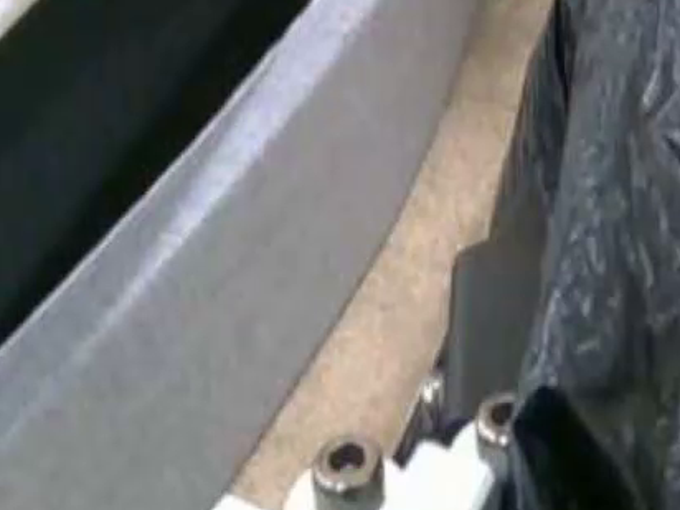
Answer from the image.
**please estimate depth for the spot at 195,344
Answer in centimeters. Digits only.**
58.5

**camera to the spot at 354,357 distance pls
Answer in centimeters. Digits only.**
69.7

**From this vantage point, how far off is the spot at 118,221 in centimeters? Digits only.**
56.4

**What's the distance to the spot at 154,329 from the camera position in centimeters? Digits only.**
55.3

**Nearer to camera: the spot at 253,306, or the spot at 114,329?**
spot at 114,329

**How far from the spot at 154,329 is the spot at 195,344 in centimeters? Digits only.**
3.9

